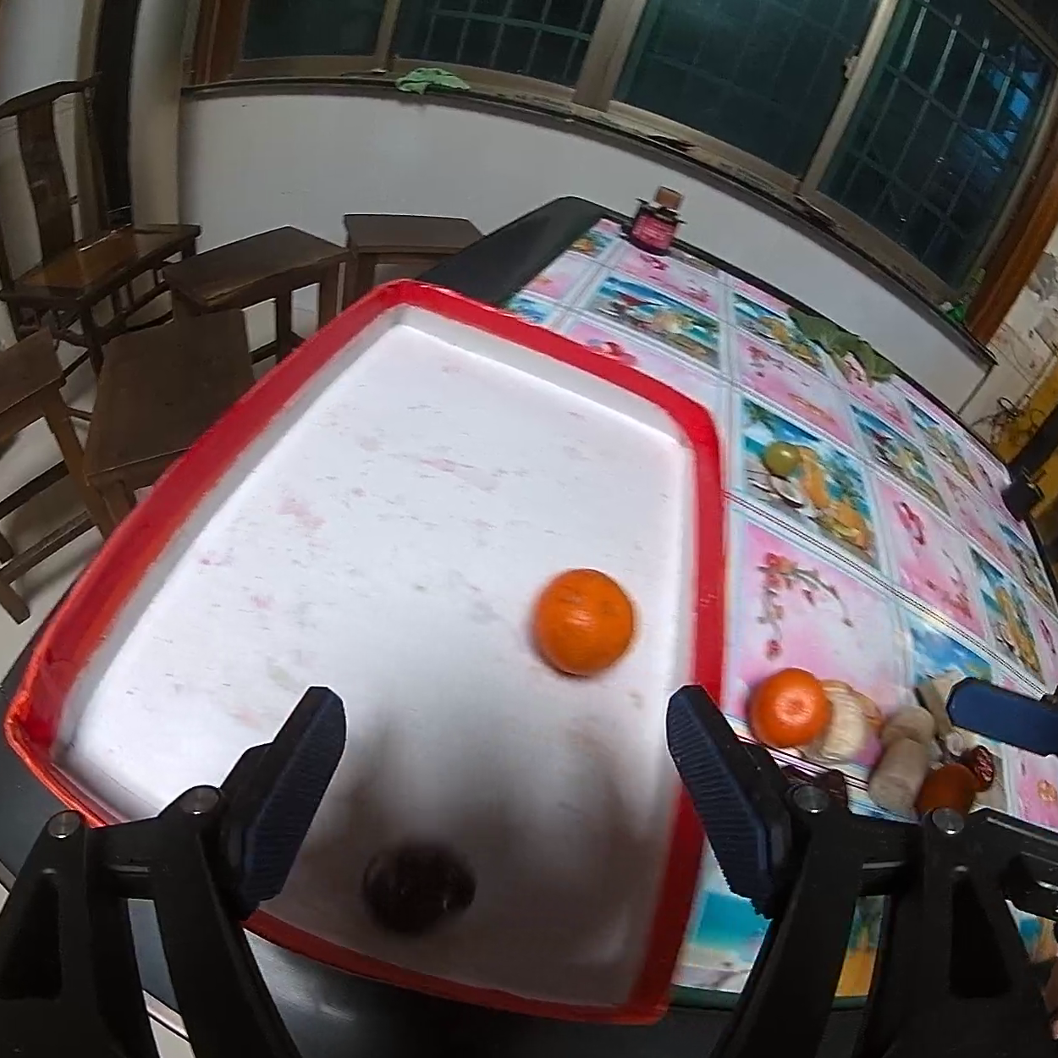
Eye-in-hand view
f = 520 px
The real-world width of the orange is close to 1.4 in.
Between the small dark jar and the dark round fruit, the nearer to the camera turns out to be the dark round fruit.
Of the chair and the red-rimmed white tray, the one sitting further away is the chair.
